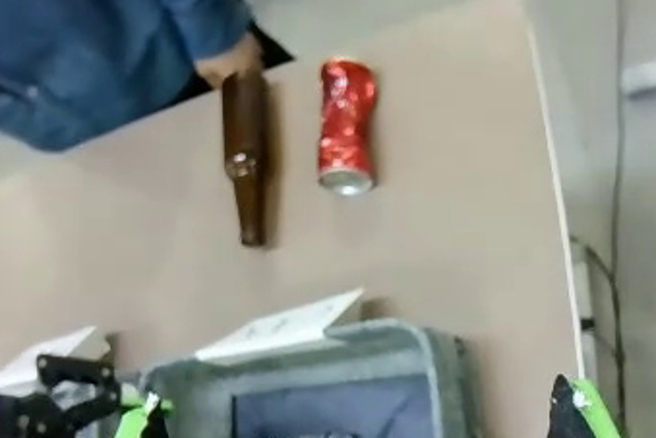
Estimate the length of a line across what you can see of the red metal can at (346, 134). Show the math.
Real span: about 13.3 cm
Opposite edges: (345, 194), (349, 61)
Span in pixels = sqrt((349 - 345)^2 + (194 - 61)^2) = 133 px
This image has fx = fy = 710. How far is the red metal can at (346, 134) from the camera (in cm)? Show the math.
Distance = focal length * real span / span in pixels = 710 * 13.3 / 133 = 71.0 cm
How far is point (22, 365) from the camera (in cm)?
75.8
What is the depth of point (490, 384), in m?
0.568
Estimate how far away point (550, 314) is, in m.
0.560
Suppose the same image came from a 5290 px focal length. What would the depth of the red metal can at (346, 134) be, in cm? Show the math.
Distance = focal length * real span / span in pixels = 5290 * 13.3 / 133 = 529.0 cm
